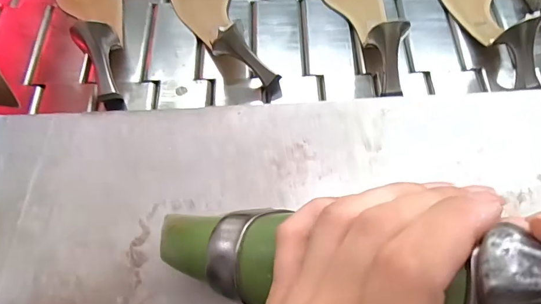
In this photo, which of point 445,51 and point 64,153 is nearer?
point 64,153

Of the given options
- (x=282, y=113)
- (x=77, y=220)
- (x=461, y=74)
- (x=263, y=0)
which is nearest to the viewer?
(x=77, y=220)

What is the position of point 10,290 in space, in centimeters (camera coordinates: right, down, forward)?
(-20.1, 10.8, 31.8)

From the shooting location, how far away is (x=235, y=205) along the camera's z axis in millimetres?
344

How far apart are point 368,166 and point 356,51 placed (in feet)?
0.63

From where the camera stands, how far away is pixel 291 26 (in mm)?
513

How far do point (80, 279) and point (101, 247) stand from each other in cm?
2.8

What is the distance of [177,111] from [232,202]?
0.11 meters

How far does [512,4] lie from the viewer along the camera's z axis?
0.54 m

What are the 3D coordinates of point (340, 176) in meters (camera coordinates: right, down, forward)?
(0.064, 0.022, 0.354)

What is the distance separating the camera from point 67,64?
1.665 feet

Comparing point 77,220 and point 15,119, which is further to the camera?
point 15,119

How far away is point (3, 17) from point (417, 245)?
600 millimetres

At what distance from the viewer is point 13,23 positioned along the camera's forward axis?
1.776 ft

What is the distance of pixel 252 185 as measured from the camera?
0.35m

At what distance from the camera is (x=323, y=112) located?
38.5 centimetres

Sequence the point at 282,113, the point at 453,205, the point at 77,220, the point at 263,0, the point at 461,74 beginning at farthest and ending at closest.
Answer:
the point at 263,0 → the point at 461,74 → the point at 282,113 → the point at 77,220 → the point at 453,205

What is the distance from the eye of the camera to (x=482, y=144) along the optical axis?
1.205ft

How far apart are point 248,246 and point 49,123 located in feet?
0.91

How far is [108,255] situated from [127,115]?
13.8 centimetres

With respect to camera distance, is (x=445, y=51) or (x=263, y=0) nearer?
(x=445, y=51)

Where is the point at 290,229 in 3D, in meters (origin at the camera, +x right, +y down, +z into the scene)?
(0.010, 0.035, 0.178)

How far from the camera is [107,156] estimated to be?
365 millimetres
